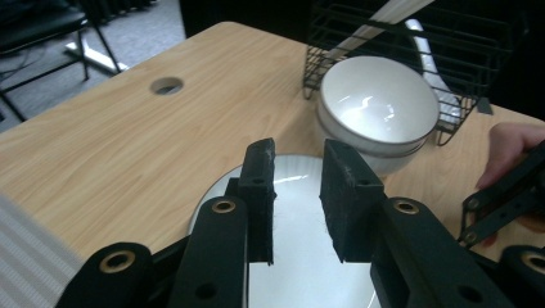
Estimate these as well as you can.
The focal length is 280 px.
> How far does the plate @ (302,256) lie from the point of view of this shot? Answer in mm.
238 mm
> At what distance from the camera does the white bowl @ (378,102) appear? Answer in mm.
296 mm
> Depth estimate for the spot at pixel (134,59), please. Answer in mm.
1654 mm
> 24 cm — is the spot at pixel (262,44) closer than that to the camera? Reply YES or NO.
NO
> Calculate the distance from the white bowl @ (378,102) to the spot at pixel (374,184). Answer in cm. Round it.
25 cm
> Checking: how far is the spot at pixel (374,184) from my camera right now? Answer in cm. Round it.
7 cm
